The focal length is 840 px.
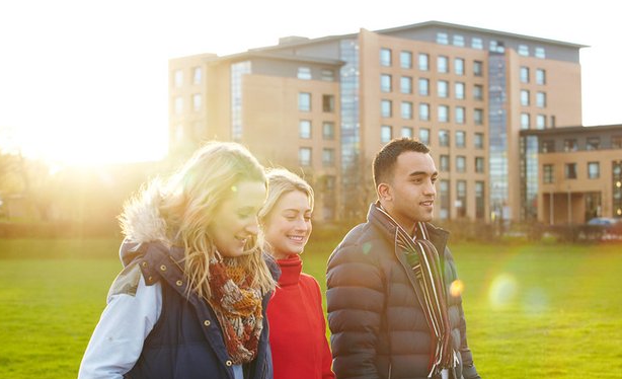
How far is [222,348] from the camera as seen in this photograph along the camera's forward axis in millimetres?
3319

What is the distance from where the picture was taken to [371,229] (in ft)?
16.8

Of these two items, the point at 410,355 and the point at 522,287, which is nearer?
the point at 410,355

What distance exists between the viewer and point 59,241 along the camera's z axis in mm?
55706

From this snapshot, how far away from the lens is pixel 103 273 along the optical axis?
113 feet

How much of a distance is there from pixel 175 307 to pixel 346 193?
73811 millimetres

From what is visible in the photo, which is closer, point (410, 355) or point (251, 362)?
point (251, 362)

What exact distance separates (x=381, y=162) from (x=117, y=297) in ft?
8.21

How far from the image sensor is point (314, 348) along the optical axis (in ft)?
14.7

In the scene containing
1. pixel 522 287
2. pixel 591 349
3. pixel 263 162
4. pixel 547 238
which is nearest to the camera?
pixel 591 349

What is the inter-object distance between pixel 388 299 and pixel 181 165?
5.51 feet

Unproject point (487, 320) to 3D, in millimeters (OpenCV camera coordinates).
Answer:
(3832, 2844, 18193)

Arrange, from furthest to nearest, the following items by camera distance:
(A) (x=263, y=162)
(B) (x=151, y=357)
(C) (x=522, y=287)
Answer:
(A) (x=263, y=162)
(C) (x=522, y=287)
(B) (x=151, y=357)

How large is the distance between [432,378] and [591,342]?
11.1 metres

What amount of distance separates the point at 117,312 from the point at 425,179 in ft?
8.28

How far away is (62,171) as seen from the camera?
75.4 metres

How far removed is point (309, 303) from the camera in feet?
15.2

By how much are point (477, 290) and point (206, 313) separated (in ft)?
76.7

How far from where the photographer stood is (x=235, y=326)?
341 centimetres

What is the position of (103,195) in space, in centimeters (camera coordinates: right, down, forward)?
(-1744, 47, 7058)

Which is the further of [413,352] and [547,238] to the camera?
[547,238]

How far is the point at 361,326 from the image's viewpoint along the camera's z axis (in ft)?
15.6

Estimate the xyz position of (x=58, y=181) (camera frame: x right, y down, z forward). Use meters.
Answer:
(-22.91, -0.69, 76.01)
